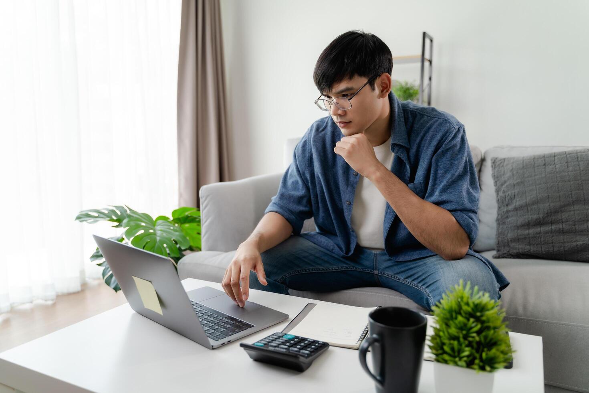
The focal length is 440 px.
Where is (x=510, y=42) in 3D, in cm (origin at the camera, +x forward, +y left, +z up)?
(248, -122, 87)

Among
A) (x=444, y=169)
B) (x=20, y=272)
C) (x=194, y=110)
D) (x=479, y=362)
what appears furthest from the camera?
(x=194, y=110)

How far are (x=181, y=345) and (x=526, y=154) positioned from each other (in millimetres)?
1543

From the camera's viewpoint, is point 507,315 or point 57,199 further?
point 57,199

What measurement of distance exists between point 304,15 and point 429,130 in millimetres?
2063

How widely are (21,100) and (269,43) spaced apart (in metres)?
1.68

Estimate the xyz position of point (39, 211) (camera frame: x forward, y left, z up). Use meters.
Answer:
(2.19, 1.27, -0.08)

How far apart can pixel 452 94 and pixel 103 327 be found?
2391 mm

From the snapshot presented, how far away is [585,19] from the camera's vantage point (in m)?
2.29

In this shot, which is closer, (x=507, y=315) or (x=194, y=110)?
(x=507, y=315)

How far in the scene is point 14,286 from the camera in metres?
2.14

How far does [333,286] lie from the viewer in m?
1.34

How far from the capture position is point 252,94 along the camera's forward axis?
10.8ft

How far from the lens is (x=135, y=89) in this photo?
272 centimetres

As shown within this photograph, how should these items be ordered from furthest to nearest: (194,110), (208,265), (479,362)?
(194,110)
(208,265)
(479,362)

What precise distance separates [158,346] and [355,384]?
364 millimetres

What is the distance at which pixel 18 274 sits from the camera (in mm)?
2146

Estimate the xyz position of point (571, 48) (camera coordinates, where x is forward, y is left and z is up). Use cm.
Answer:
(234, -148, 79)

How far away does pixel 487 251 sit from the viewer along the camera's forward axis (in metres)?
1.71

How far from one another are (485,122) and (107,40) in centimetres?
225

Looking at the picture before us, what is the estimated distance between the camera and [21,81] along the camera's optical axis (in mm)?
2086

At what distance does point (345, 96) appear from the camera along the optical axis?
1.22 meters
